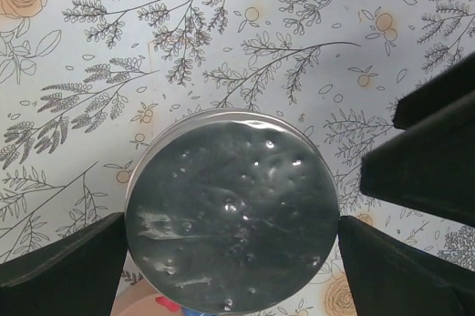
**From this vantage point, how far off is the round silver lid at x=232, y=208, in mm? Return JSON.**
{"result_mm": 135}

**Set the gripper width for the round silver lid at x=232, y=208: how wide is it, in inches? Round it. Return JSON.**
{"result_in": 3}

